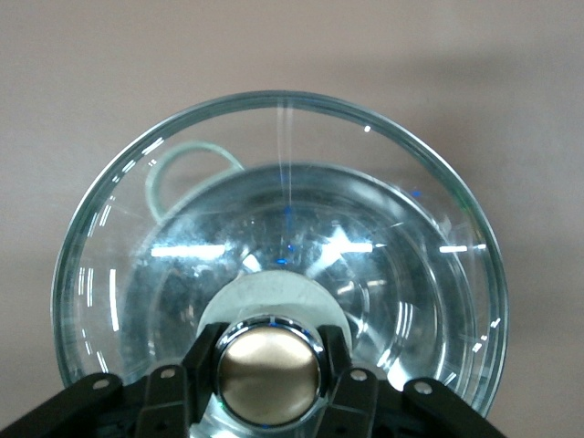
Between the point at (393, 423) and the lid knob at (268, 372), the one lying at greater depth is the lid knob at (268, 372).
Measured from the camera, the point at (543, 64) is 36.3 centimetres away.
The camera is separated from the point at (518, 421) by 37.2 centimetres.
